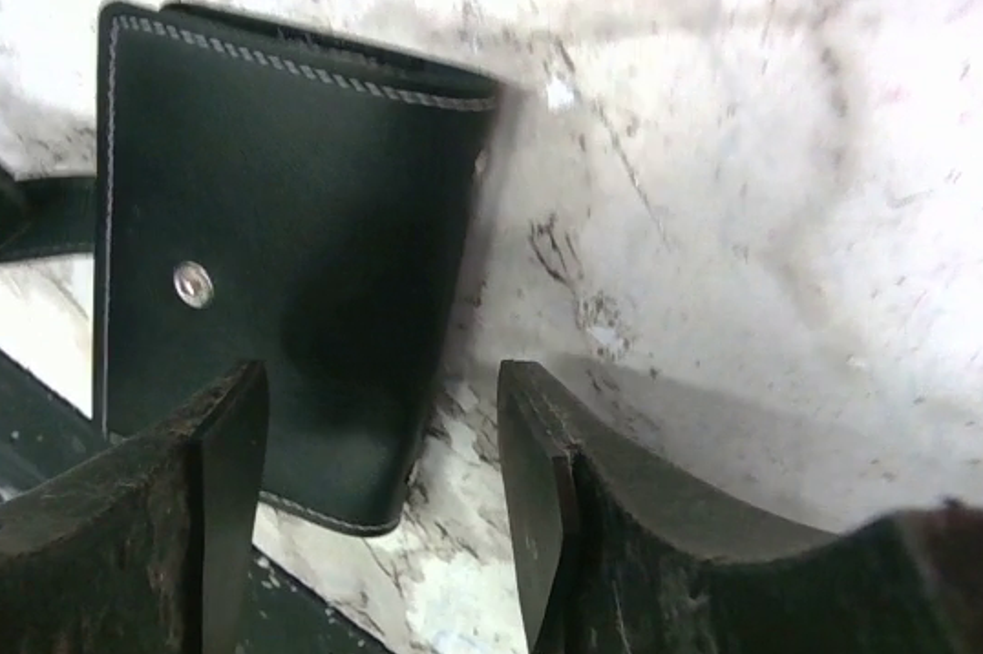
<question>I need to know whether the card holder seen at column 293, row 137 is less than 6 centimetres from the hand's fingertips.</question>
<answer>yes</answer>
